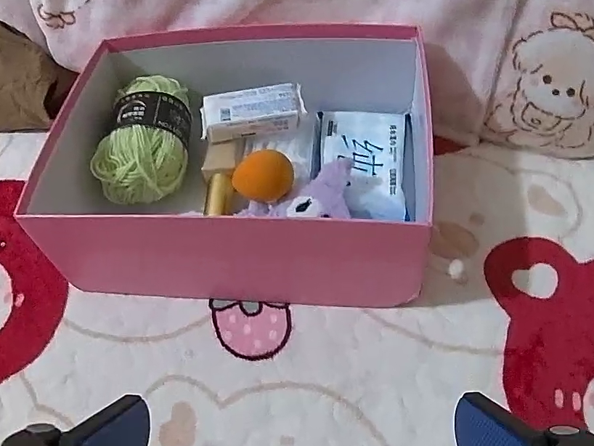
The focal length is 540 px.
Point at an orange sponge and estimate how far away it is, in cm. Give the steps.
Position in the image: (264, 174)
Edges: (231, 176), (293, 176)
Apparent size = 293 − 231 = 62 px
Real size ≈ 4.9 cm
Distance from the camera = focal length × real size ÷ apparent size = 540 × 4.9 ÷ 62 = 42.7 cm
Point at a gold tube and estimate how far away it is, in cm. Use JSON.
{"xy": [219, 191], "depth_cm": 43.7}
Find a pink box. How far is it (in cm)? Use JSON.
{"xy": [236, 261], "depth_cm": 36.3}
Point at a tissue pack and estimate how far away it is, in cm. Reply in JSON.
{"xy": [364, 160], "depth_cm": 45.2}
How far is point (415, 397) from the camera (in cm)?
36.1
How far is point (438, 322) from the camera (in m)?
0.388
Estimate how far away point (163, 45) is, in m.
0.440
